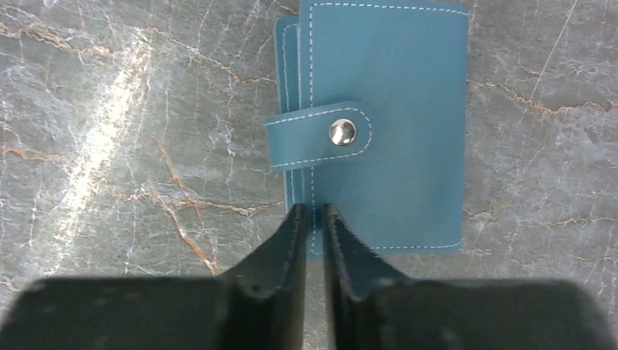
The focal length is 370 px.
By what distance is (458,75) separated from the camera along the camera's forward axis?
14.5 cm

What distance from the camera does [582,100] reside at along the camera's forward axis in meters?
0.177

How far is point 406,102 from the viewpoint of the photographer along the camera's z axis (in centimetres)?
14.2

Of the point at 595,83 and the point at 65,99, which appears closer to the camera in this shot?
the point at 65,99

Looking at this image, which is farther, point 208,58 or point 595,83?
point 595,83

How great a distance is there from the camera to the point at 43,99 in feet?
0.472

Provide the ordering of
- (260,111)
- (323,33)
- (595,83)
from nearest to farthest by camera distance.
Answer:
(323,33) < (260,111) < (595,83)

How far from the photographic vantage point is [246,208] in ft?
0.533

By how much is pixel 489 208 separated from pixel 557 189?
0.038 metres

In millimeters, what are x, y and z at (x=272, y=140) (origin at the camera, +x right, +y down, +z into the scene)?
(-14, -13, 141)

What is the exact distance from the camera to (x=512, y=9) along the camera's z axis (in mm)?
164

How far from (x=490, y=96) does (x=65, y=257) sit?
0.660 ft

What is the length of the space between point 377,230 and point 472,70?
87mm

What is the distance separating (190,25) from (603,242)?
0.233 meters

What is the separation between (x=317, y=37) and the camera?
133 millimetres

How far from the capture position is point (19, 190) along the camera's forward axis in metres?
0.148

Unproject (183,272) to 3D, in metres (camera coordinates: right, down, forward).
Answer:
(-0.055, 0.043, 0.164)

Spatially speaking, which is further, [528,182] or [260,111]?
[528,182]

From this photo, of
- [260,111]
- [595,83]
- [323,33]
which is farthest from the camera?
[595,83]

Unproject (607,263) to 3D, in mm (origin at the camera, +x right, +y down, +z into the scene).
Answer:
(164, 49, 196)

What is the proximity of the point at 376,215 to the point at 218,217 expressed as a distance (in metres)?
0.068

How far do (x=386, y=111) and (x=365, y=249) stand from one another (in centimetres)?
6.4

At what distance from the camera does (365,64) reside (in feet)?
0.447
